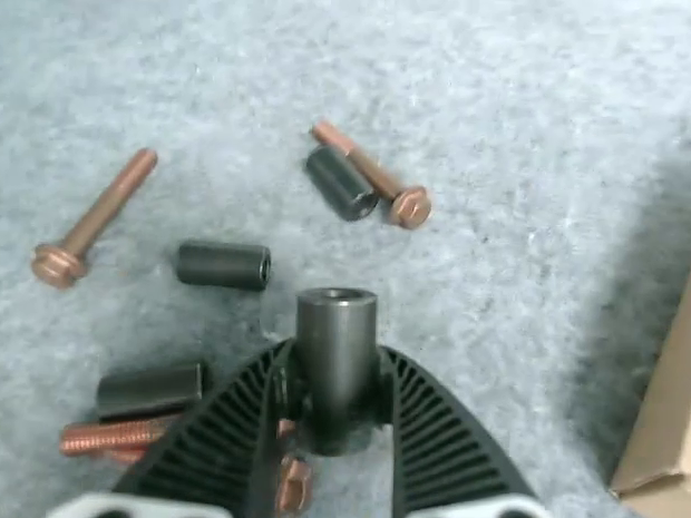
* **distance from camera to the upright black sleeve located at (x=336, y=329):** 11.4 centimetres
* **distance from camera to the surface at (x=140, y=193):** 22.5 centimetres
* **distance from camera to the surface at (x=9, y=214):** 21.8 centimetres
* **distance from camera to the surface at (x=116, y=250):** 21.0 centimetres
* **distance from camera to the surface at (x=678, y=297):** 20.4 centimetres
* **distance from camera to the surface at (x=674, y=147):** 24.9 centimetres
